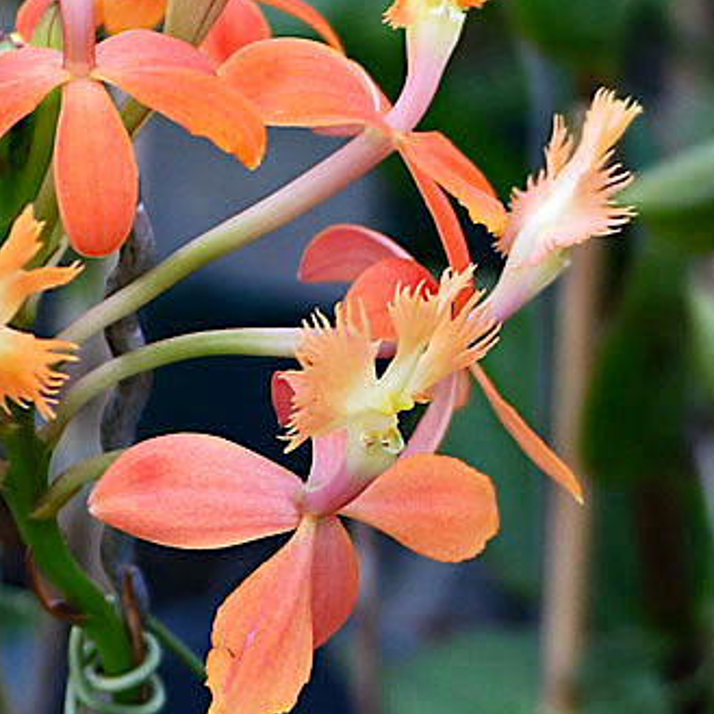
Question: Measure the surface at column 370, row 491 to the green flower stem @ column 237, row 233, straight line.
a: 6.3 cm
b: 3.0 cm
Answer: b

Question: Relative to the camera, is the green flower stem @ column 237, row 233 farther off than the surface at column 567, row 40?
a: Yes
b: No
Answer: b

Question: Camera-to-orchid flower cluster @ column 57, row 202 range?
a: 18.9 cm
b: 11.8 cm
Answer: a

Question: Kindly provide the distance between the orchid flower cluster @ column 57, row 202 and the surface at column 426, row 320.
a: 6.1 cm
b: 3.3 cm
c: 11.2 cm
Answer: b

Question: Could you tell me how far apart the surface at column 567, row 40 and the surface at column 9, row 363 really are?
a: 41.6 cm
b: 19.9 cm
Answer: b

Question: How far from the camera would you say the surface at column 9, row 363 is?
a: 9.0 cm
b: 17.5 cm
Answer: b

